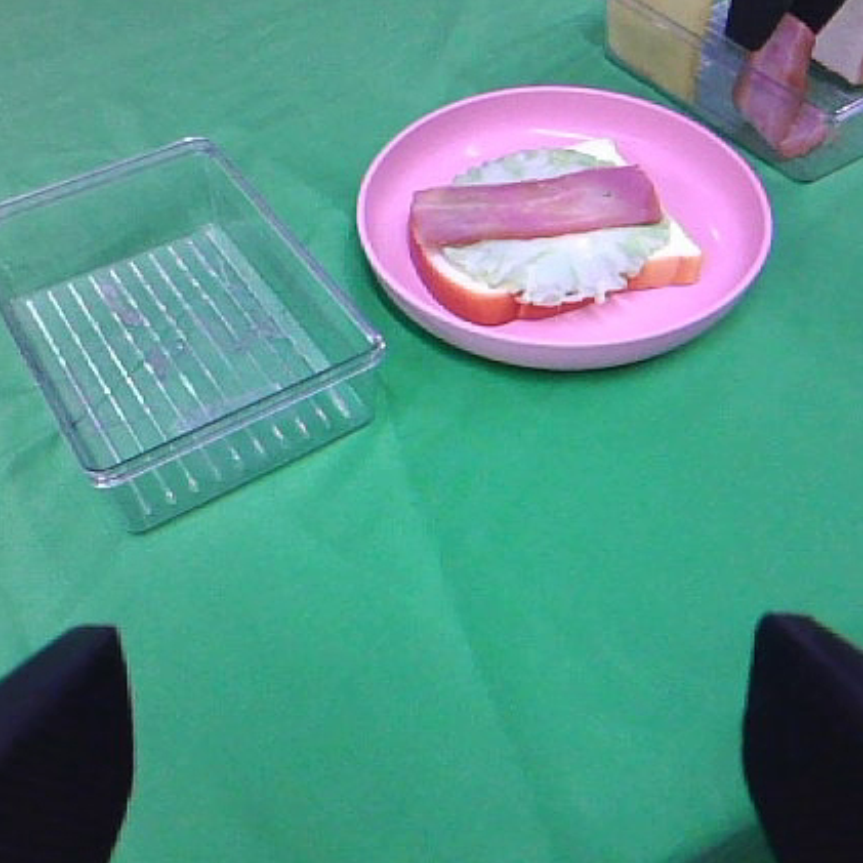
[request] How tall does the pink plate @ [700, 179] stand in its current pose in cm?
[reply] 3.2 cm
